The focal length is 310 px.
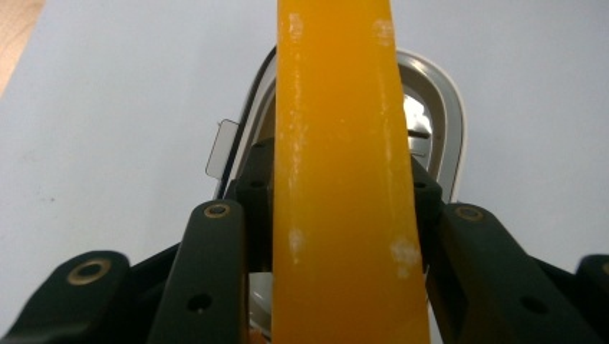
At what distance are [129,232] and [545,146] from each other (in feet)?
0.75

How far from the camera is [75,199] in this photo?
17.3 cm

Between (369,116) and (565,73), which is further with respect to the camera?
(565,73)

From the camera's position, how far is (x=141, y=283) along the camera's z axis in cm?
6.7

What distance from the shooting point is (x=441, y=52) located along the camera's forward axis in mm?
178

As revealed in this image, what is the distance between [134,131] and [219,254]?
0.15 m

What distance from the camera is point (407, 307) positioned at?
0.224 feet

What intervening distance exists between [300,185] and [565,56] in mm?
194

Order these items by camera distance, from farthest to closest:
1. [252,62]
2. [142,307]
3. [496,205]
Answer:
[252,62] → [496,205] → [142,307]

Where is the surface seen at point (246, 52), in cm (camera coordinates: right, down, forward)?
(-3.5, -7.2, 18.6)

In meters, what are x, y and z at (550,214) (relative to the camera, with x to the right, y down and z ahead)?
(0.128, 0.022, 0.161)

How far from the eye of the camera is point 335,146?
76 millimetres

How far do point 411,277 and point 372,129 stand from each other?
1.42 inches

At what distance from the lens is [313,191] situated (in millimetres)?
73

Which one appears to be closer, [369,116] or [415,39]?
[369,116]

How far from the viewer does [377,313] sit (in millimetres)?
68

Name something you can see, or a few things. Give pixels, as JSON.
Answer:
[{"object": "white dish", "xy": [438, 122]}]

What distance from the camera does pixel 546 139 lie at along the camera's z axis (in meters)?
0.17
